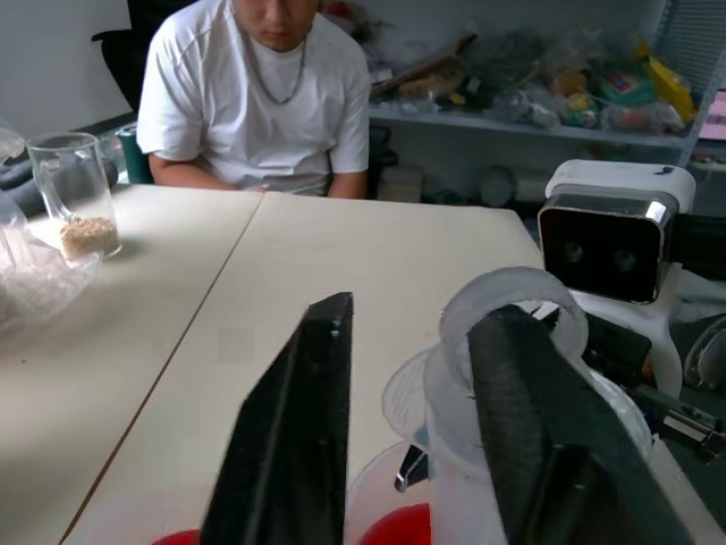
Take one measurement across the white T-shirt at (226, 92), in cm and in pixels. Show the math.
Physical span ~ 44.1 cm
Opposite edges: (145, 79), (368, 116)
Span in the image = sqrt((368 - 145)**2 + (116 - 79)**2) = 226 px
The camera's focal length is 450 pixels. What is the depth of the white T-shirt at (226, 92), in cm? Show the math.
Depth = focal length * physical span / span in the image = 450 * 44.1 / 226 = 87.8 cm
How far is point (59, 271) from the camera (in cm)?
39.5
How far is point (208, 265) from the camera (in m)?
0.486
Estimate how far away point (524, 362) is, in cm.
7.1
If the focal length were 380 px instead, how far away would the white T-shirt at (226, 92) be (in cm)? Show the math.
Depth = focal length * physical span / span in the image = 380 * 44.1 / 226 = 74.2 cm
